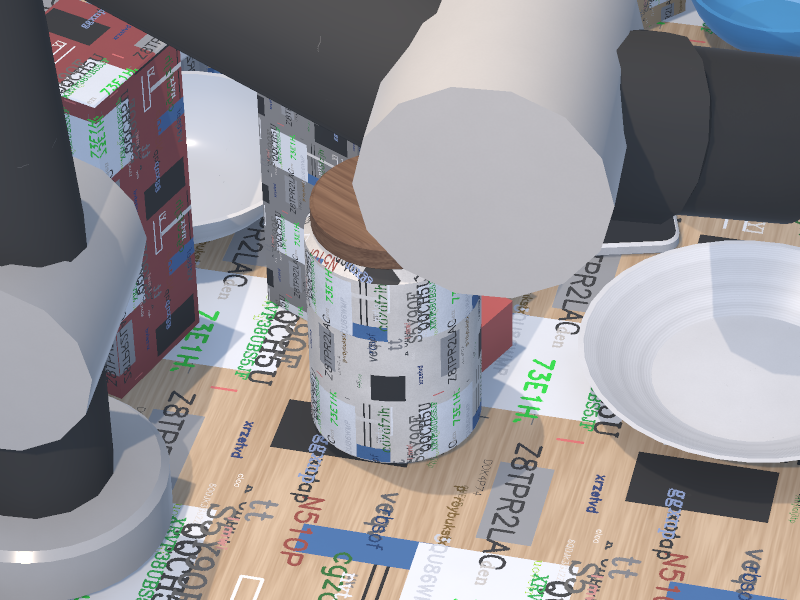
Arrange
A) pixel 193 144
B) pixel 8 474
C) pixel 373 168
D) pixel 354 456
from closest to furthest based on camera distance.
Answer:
pixel 373 168 < pixel 8 474 < pixel 354 456 < pixel 193 144

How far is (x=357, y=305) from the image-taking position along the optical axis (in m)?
1.574

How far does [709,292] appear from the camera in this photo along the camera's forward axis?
1.730 meters

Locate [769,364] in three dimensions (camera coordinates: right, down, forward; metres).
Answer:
(0.194, 0.034, 1.693)

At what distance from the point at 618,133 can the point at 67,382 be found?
368 millimetres

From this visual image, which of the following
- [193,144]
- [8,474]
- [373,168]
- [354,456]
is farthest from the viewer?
[193,144]

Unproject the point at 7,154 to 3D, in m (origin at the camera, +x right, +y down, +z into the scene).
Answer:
(-0.175, -0.065, 1.432)

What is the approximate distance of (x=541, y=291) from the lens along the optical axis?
5.740 feet

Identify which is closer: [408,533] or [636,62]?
[636,62]

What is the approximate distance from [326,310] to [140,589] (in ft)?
0.540

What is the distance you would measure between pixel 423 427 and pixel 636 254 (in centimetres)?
21.2

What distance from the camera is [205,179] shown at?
5.992 ft

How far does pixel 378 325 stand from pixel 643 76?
373 millimetres

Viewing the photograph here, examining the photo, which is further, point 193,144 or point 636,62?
point 193,144

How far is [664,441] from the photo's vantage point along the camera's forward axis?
5.302 ft

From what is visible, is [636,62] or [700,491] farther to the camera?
[700,491]

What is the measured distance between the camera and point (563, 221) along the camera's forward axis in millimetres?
1208

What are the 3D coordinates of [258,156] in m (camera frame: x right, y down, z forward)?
(-0.080, -0.082, 1.829)

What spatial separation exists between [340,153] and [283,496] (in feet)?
0.579

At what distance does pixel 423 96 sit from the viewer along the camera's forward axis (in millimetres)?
1183

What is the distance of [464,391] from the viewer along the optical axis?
1.627 meters

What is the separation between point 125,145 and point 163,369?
0.152 m

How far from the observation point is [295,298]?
5.672 feet
